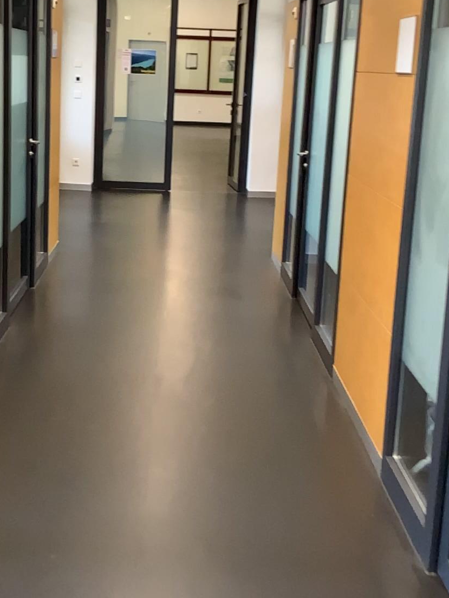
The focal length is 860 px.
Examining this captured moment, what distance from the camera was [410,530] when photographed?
3099 millimetres

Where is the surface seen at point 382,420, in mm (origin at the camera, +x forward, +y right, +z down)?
(3554, 626, 478)

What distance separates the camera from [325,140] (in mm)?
4872

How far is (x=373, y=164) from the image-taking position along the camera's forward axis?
3660mm

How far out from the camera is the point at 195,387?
4.25m

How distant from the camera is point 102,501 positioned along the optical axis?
125 inches

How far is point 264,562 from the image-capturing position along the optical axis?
2.88 meters

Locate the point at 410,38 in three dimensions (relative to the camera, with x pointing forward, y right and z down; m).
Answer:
(3.39, 0.74, -1.03)

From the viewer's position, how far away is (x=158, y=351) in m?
4.70

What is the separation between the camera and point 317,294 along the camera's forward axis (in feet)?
16.6

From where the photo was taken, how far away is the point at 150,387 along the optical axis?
4221 mm
